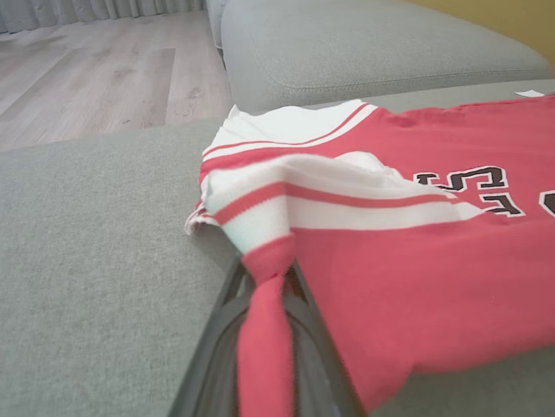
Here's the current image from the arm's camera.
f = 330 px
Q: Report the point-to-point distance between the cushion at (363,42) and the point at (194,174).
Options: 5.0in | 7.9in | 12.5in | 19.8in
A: 19.8in
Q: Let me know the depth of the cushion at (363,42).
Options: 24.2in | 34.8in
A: 24.2in
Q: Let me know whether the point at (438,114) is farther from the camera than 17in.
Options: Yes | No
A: No
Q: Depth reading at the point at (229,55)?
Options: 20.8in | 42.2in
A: 42.2in
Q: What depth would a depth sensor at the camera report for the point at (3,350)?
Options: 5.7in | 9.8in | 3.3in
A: 5.7in
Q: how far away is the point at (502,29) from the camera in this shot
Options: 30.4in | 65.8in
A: 30.4in
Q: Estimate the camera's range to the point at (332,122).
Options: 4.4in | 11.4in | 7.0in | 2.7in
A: 11.4in
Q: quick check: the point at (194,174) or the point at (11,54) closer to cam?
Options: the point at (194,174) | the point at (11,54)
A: the point at (194,174)
